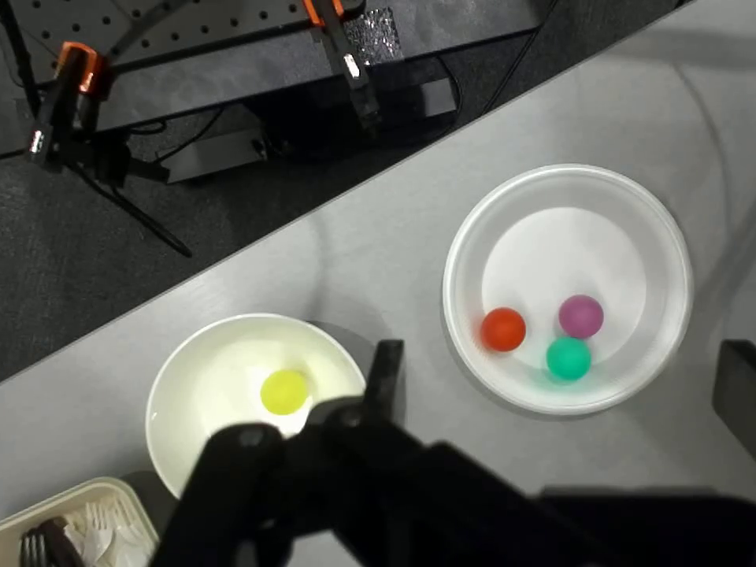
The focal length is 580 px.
Versus the yellow ball at pixel (285,393), is the red ball at pixel (503,329) further right or further left in the image?
Answer: right
Would the yellow ball at pixel (285,393) turn out too wide for fingers spreading to 1 inch?
Answer: Yes.
Would the red ball at pixel (503,329) be too wide to fit between fingers spread 0.9 inches apart?
Answer: Yes.
